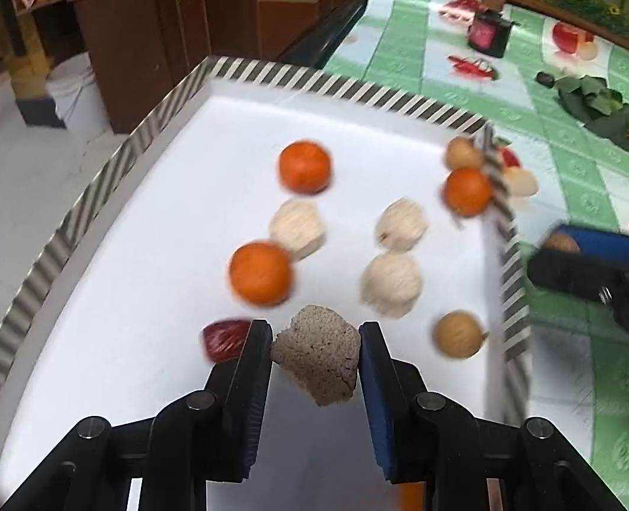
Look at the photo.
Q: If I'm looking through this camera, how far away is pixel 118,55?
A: 1.154 metres.
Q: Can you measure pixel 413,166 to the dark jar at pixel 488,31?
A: 0.319 metres.
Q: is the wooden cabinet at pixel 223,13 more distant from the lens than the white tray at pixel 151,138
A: Yes.
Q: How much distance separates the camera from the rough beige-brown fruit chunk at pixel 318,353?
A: 0.114 metres.
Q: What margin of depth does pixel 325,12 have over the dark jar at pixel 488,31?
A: 0.689 metres.
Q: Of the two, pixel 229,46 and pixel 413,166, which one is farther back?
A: Pixel 229,46.
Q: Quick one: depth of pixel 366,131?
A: 0.264 metres.
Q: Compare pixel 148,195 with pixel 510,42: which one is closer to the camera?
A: Pixel 148,195.
